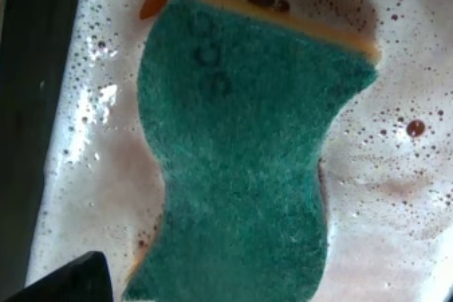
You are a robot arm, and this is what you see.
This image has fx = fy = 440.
I need to center on the green sponge. Shift left or right?
A. right
B. left
-> B.
Checking: how far is the green sponge from my camera right now?
A. 28.1 centimetres
B. 58.7 centimetres
C. 13.5 centimetres
D. 6.5 centimetres
-> C.
